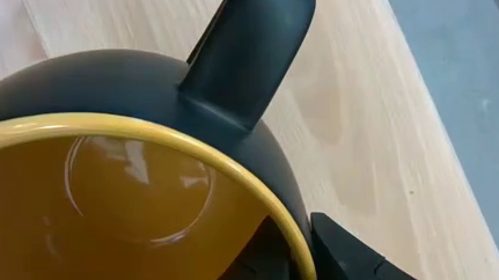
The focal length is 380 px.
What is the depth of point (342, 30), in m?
0.226
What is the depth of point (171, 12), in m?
0.212
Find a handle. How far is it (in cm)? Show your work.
Pixel: (240, 60)
Edge pixels: (213, 17), (291, 60)
Span in pixels = sqrt((291 - 213)^2 + (60 - 17)^2) = 89 px
Real span: about 2.1 cm
Depth = focal length * real span / span in pixels = 380 * 2.1 / 89 = 9.0 cm
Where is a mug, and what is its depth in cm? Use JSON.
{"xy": [95, 184], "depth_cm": 14.6}
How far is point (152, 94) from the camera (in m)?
0.081
